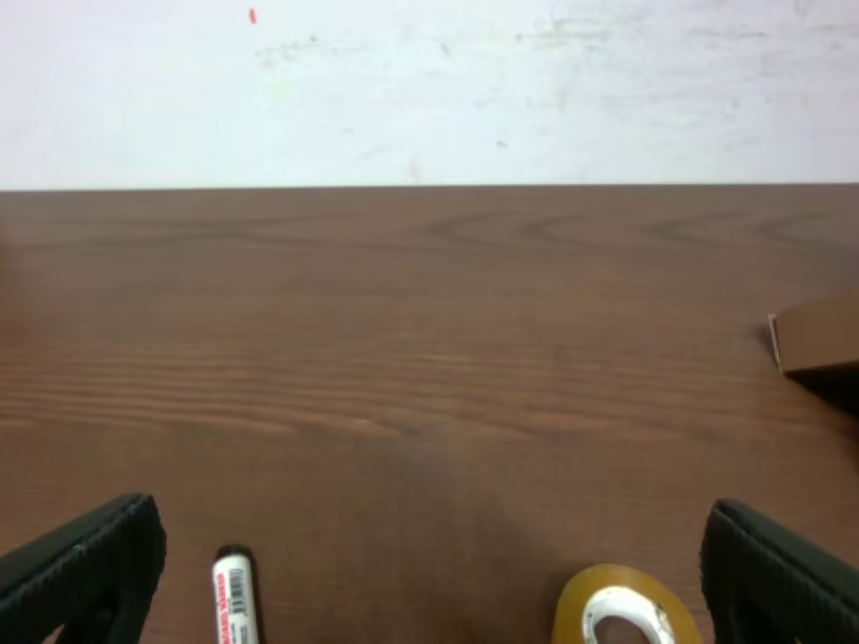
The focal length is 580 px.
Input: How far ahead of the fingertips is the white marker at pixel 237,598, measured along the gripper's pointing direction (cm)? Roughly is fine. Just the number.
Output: 9
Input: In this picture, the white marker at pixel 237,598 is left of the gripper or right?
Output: left
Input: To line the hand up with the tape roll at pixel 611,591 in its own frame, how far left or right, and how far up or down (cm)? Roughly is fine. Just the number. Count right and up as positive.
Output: 7, -13
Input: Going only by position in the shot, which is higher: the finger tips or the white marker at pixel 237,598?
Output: the finger tips
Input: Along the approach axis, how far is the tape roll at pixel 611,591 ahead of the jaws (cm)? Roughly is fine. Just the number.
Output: 9
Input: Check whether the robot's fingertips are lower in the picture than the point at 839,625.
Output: no
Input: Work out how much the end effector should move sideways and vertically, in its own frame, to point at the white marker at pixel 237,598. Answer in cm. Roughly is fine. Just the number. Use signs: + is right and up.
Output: -8, -14
